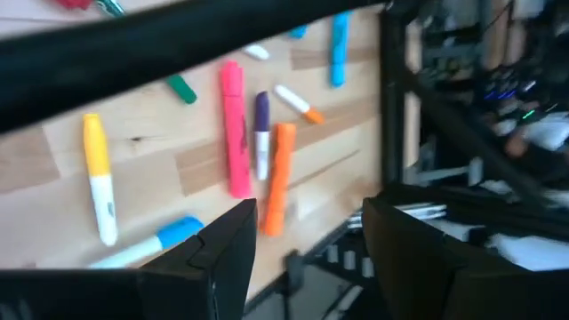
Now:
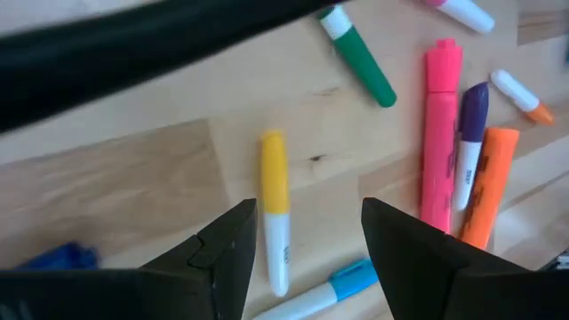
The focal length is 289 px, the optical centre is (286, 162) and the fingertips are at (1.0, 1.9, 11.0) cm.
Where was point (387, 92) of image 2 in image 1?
[187, 92]
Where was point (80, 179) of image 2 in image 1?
out of view
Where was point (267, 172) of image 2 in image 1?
[89, 145]
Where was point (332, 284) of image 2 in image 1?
[158, 237]
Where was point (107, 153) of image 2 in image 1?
out of view
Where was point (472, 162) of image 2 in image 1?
[263, 146]
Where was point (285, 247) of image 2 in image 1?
[108, 203]
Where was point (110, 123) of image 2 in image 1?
out of view
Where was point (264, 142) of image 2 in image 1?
[85, 121]
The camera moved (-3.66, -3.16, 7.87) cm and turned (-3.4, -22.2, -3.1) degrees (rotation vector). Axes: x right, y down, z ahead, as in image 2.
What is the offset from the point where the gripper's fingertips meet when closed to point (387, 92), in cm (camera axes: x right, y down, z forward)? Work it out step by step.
Same point in image 1: (187, 92)
Lens distortion: small
Without the rotation = (187, 92) rotated by (3.4, 22.2, 3.1) degrees = (306, 75)
Shift in x = 306 − 387 = -81 px
Pixels from centre = 306 − 286 = 20 px
Depth = (focal length × move right − pixels from centre × move ahead) / shift = (289 × (-3.66) − 20 × 7.87) / (-81) = (-1057.74 − 157.4) / (-81) = -1215.14 / (-81) = 15.0 cm
Right of the camera = (x − centre x) × depth / focal length = (387 − 286) × 15.0 / 289 = 5.2 cm
Down from the camera = (y − centre y) × depth / focal length = (92 − 162) × 15.0 / 289 = -3.6 cm
Offset = (right, down, depth) − fingertips = (5.2, -3.6, 15.0) − (1.0, 1.9, 11.0) = (4.2, -5.5, 4.0) cm
Between the fingers? no
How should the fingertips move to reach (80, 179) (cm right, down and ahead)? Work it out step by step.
Same point in image 1: out of view, so can't triangulate
Depth ≈ 10.7 cm
Right of the camera = (x − centre x) × depth / focal length = (80 − 286) × 10.7 / 289 = -7.6 cm
Down from the camera = (y − centre y) × depth / focal length = (179 − 162) × 10.7 / 289 = 0.6 cm
Offset = (right, down, depth) − fingertips = (-7.6, 0.6, 10.7) − (1.0, 1.9, 11.0) = (-8.6, -1.3, -0.3) cm
Between the fingers? no
